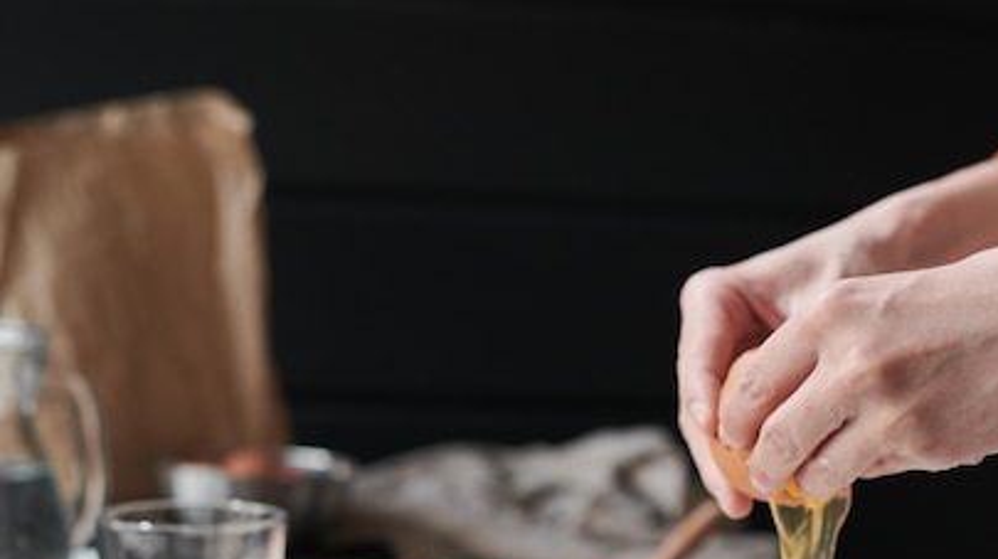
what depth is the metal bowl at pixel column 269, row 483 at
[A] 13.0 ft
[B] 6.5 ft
B
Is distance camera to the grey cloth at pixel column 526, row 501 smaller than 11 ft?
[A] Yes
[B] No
A
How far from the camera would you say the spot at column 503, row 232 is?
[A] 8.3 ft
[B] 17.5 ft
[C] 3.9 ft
A
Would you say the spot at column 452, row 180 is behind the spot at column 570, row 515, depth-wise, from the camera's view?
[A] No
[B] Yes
B
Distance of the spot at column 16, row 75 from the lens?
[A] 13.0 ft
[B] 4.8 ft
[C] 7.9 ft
C
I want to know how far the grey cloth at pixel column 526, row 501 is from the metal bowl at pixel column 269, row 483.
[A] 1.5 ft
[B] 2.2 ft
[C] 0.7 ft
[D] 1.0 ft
C
